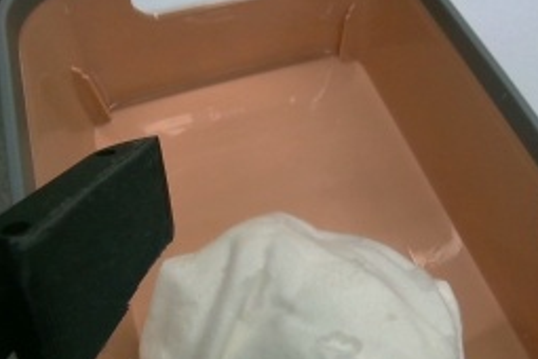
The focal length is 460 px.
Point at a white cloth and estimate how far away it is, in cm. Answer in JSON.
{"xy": [311, 347], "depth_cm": 13.7}
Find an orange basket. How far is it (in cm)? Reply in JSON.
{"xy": [427, 161], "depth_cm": 26.3}
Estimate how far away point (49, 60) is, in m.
0.216
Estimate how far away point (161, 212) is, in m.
0.094
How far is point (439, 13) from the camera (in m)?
0.215
